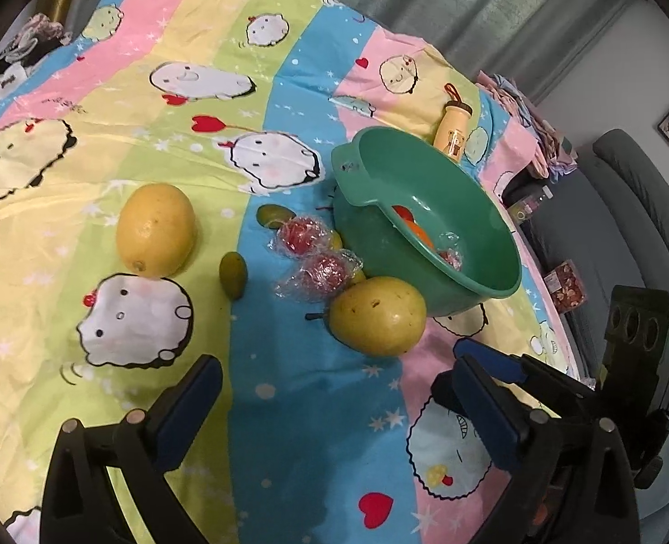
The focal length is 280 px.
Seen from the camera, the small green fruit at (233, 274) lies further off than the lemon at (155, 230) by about 1.6 inches.
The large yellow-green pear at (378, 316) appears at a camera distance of 6.3 inches.
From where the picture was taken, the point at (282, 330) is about 6.8 inches away.
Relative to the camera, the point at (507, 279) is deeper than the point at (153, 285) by 3.2 inches.
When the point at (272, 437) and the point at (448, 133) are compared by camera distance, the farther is the point at (448, 133).
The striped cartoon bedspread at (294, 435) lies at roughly 5.3 inches from the camera.
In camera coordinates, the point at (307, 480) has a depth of 4.7 inches.
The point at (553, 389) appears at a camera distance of 5.2 inches.
